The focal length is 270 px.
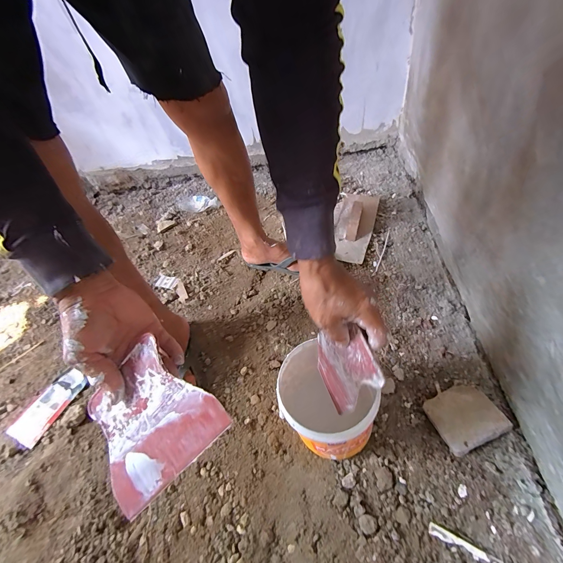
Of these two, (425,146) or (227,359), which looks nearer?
(227,359)

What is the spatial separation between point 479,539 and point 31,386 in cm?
94.8

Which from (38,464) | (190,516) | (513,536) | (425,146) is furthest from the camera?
(425,146)

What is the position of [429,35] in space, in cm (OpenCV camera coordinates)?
(39.3, -65.1, 72.4)

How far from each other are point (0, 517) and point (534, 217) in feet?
3.298

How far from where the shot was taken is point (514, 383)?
446 millimetres

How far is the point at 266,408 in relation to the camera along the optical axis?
0.554m

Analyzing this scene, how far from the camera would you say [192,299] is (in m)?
0.770

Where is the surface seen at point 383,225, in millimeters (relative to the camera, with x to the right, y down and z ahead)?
(320, -174, 854)

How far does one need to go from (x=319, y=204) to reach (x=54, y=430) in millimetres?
730

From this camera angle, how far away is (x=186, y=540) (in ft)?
1.452

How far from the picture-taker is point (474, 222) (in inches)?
21.34

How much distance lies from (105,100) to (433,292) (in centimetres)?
122.1

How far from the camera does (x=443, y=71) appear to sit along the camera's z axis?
65.0 cm

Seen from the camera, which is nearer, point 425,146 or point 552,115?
point 552,115

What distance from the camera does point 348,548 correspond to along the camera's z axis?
0.405 metres

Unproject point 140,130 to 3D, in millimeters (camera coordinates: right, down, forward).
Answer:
(-536, -575, 1038)

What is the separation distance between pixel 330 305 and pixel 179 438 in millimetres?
208

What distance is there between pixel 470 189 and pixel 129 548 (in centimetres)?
89.5

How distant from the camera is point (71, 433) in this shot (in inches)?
22.79

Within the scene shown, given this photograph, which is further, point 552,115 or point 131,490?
point 552,115

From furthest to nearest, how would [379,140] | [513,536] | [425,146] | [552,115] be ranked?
[379,140] > [425,146] > [513,536] > [552,115]

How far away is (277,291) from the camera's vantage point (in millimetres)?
760
